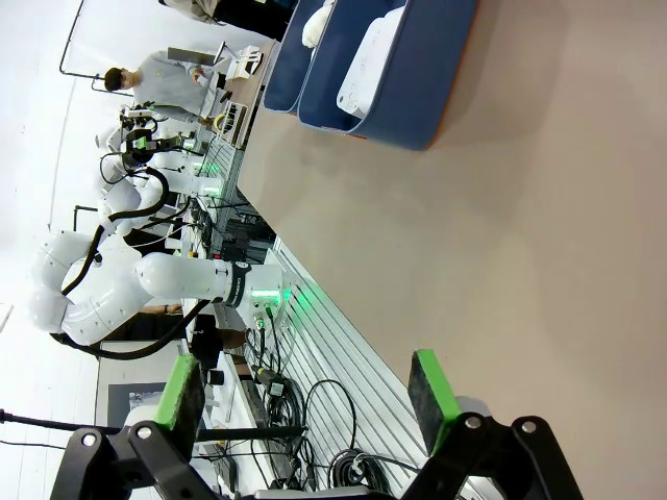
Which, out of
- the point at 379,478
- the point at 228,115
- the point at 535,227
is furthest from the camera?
the point at 228,115

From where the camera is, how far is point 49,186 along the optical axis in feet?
9.631

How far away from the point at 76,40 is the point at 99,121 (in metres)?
0.851

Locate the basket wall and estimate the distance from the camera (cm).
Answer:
(417, 94), 36.0 cm

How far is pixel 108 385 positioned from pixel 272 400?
1.898 feet

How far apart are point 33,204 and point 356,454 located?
3.937 meters

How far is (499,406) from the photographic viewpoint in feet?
0.931

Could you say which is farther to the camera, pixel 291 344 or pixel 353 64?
pixel 291 344

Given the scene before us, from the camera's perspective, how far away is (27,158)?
271.1cm

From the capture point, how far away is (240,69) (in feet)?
6.746

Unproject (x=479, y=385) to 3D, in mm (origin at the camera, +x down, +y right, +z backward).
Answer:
(114, 130, -306)

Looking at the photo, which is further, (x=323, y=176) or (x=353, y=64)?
(x=323, y=176)

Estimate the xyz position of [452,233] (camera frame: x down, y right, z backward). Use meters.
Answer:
(-0.024, 0.118, -0.363)

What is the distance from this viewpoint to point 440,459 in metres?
0.080

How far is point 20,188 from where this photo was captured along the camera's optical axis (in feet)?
9.149

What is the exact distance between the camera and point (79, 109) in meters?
2.753

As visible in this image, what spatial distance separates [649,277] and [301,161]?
2.065 feet

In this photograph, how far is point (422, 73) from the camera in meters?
0.351
